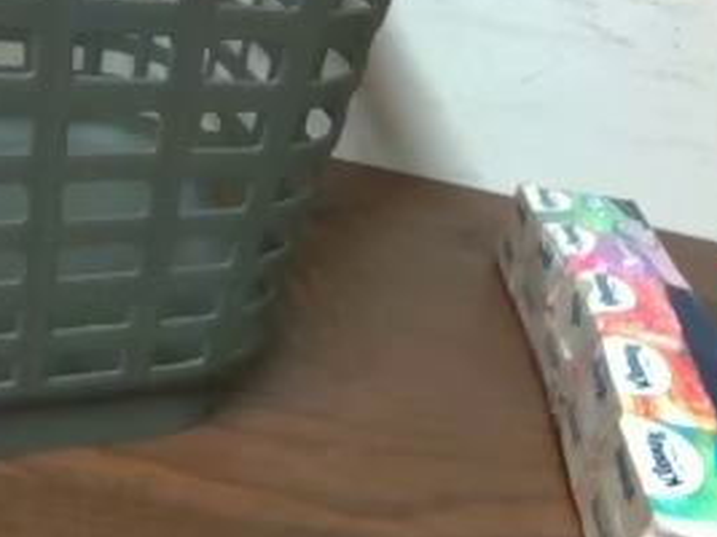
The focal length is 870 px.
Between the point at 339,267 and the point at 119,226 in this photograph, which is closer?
the point at 119,226

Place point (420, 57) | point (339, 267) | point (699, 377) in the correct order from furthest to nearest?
point (420, 57) → point (339, 267) → point (699, 377)

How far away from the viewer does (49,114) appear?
233 mm

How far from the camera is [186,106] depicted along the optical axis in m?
0.250

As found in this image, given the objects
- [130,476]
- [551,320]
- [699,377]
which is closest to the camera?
[130,476]

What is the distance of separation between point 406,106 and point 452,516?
33.9 cm

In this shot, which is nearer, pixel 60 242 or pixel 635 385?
pixel 60 242

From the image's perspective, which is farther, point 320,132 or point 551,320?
point 551,320

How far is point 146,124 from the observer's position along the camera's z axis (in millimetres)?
251

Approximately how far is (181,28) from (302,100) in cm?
4.9

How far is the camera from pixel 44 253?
0.262m

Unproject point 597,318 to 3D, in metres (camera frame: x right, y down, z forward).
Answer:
(0.106, 0.022, 0.392)

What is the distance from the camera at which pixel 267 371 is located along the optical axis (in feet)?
1.313

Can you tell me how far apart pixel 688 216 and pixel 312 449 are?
40.2 cm

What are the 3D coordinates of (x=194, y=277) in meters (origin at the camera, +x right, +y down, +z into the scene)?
(-0.057, 0.003, 0.298)

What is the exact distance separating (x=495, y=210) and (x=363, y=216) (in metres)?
0.105

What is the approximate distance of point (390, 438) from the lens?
1.245 feet

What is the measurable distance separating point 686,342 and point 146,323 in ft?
0.772

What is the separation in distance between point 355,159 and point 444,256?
131 mm

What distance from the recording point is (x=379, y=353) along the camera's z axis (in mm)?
434

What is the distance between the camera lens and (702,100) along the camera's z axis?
604mm

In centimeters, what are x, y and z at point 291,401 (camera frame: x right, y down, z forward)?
(-3.0, 5.9, 38.5)

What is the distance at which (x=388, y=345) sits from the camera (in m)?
0.440
